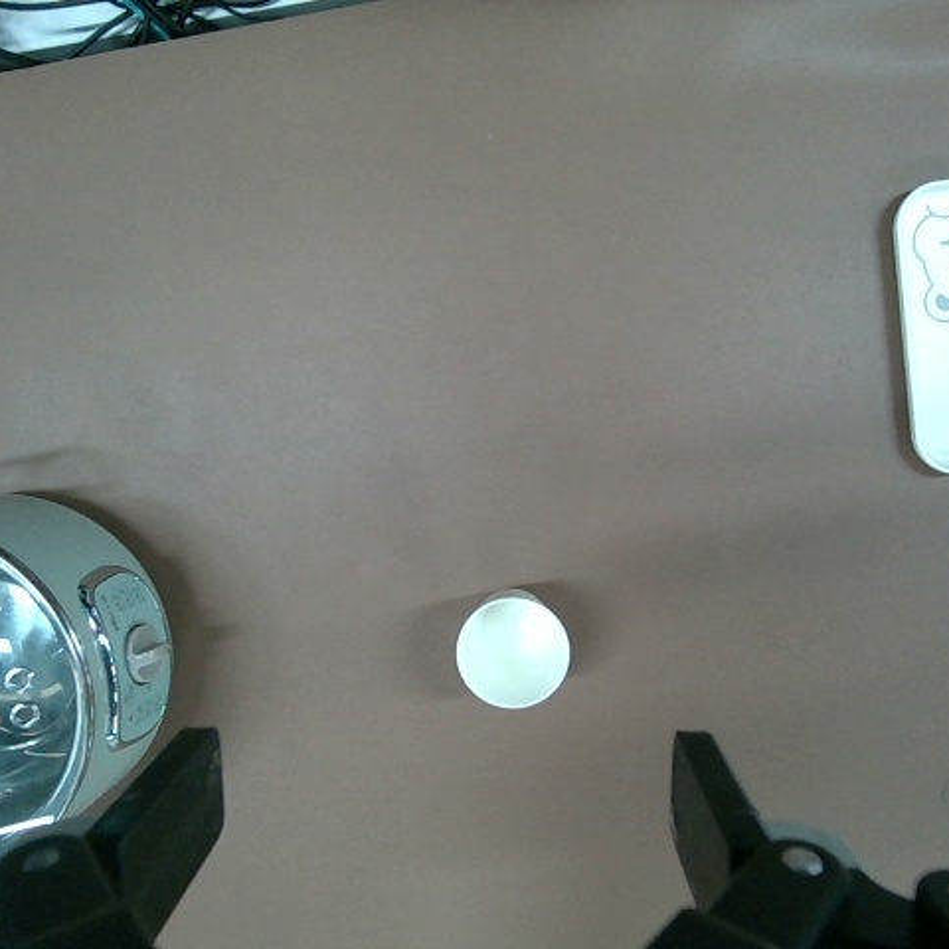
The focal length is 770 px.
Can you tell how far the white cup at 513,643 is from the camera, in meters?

0.540

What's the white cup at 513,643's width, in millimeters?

78

